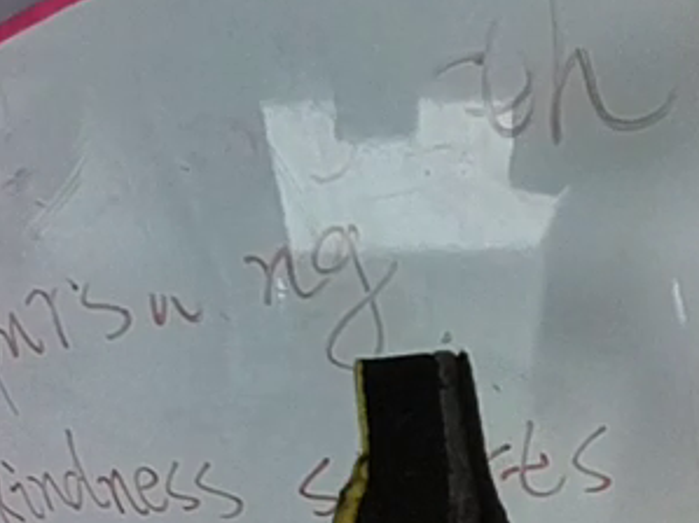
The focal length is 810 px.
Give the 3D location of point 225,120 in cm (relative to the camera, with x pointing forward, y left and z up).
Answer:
(22.1, 3.5, 3.9)

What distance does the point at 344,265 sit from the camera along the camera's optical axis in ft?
0.742

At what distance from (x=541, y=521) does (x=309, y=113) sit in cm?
14.4

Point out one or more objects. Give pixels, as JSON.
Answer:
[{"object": "small yellow-and-black block", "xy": [351, 493]}]

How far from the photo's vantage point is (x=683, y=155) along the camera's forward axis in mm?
184

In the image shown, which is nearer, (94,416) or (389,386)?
(389,386)

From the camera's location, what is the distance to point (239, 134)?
22.1 centimetres

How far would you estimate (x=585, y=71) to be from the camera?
0.184 m

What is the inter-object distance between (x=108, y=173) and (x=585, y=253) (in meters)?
0.143

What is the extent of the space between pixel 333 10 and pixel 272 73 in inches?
0.97

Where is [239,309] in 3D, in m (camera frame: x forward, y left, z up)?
(0.244, 0.034, -0.015)

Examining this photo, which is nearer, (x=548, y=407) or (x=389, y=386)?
(x=389, y=386)

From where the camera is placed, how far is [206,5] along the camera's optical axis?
20.9cm

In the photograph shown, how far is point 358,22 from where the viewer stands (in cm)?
19.7

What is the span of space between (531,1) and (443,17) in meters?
0.022

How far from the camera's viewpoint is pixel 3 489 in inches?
12.97

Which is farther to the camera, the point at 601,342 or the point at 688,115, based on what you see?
the point at 601,342

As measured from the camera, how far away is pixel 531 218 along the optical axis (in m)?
0.203
